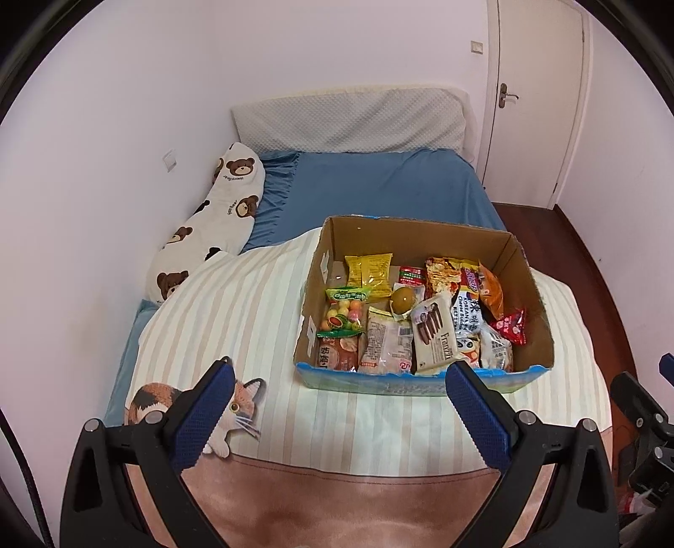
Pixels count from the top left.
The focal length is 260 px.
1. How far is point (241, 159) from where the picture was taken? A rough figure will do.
1.5 m
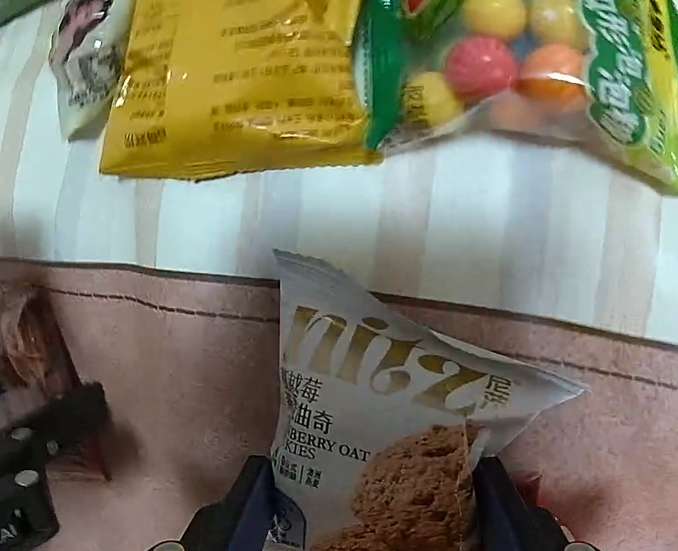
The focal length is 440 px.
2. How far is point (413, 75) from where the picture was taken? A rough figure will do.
0.1 m
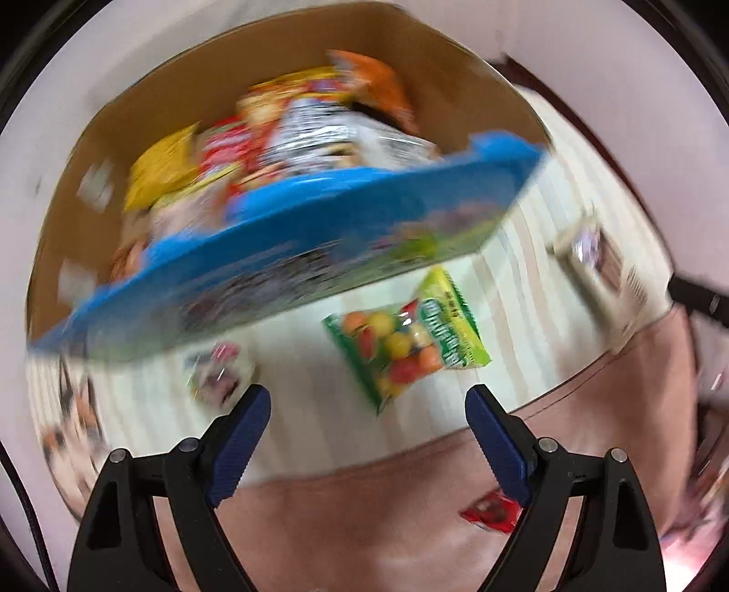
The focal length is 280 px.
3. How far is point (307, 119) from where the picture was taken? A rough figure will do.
0.2 m
